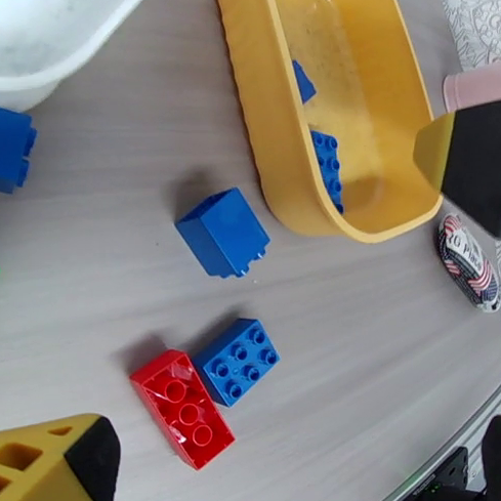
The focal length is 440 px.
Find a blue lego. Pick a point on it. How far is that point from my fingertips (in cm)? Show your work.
Where the fingertips would meet: pixel (296, 454), depth ≈ 9.0 cm
Blue lego: pixel (240, 360), depth ≈ 24.1 cm
Ahead = object depth - fingertip depth = 24.1 - 9.0 = 15.1 cm
Right of the fingertips ≈ -2.9 cm
Down from the fingertips ≈ 1.9 cm
Total distance = √(ahead² + right² + down²) = √(15.1² + (-2.9)² + 1.9²) = 15.5 cm
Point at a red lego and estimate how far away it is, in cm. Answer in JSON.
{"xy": [182, 409], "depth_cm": 21.6}
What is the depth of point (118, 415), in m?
0.209
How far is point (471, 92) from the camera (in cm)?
48.2
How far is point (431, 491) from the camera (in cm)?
39.1
